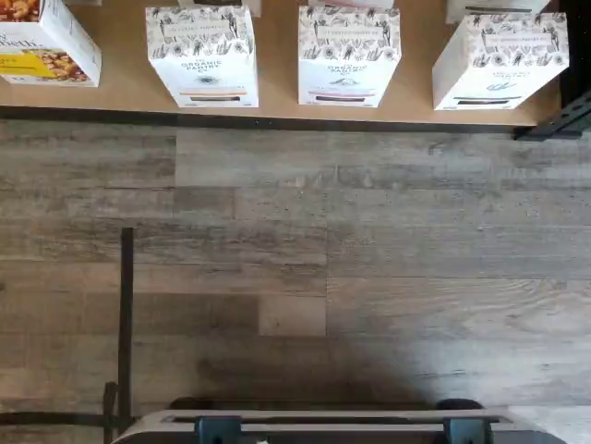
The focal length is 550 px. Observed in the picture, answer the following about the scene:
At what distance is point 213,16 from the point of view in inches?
25.78

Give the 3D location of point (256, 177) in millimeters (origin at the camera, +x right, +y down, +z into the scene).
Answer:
(-77, -89, 901)

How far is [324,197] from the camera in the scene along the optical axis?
2.948ft

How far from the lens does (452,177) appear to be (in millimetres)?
905

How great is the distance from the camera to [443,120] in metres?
0.846

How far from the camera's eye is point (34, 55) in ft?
2.357

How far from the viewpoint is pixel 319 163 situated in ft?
2.970

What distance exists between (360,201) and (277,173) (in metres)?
0.142

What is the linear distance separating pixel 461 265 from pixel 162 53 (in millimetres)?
545

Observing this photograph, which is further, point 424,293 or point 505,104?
point 424,293

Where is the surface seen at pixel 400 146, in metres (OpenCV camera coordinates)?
(0.158, -0.139, 0.910)

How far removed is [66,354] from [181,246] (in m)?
0.241

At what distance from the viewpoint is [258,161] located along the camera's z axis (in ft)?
2.966

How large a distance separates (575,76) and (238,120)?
1.627 ft

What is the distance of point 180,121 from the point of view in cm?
89.4

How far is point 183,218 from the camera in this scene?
2.926 feet

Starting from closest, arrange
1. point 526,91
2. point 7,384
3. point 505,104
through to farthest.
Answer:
1. point 526,91
2. point 505,104
3. point 7,384

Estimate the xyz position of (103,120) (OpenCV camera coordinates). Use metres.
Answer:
(-0.322, -0.179, 0.903)

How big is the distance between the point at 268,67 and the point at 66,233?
0.410 meters

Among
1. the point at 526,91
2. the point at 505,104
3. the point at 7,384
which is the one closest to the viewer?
the point at 526,91

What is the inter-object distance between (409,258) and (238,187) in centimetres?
29.8

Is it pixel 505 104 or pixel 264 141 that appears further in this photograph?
pixel 264 141
